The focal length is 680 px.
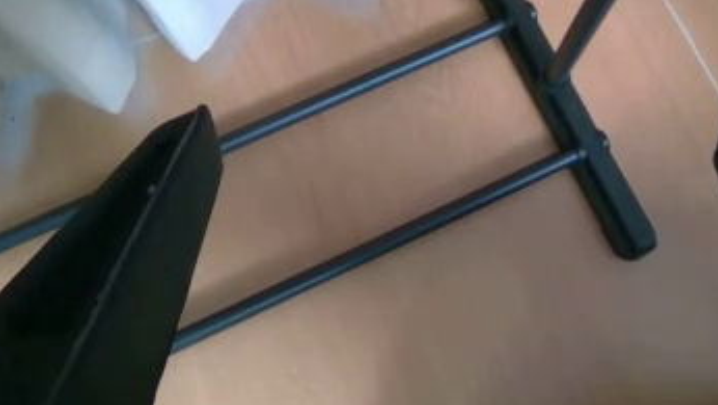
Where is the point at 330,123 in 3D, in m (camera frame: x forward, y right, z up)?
(0.737, -0.028, 0.086)

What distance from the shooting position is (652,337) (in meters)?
0.665

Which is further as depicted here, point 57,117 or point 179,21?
point 57,117

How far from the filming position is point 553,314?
2.224 ft

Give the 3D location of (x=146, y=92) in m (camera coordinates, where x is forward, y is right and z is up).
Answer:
(0.757, -0.230, 0.122)

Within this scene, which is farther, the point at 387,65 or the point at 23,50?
the point at 387,65

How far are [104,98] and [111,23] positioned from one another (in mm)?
85

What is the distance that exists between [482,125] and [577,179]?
0.117 meters

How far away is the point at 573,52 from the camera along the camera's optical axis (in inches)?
24.01

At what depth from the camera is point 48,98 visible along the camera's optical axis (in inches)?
29.90

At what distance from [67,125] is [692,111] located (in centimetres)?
68.3

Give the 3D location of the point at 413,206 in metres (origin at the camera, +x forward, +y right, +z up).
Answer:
(0.711, 0.059, -0.004)

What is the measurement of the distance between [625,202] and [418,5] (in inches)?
12.52

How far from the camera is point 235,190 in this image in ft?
2.392

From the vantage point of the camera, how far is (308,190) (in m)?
0.723

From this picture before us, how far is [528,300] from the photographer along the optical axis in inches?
26.88

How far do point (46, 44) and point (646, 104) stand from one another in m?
0.594

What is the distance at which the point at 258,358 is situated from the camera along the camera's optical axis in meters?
0.693

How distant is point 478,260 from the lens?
0.695 metres

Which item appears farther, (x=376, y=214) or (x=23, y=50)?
(x=376, y=214)

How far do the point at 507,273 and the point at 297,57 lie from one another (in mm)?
328
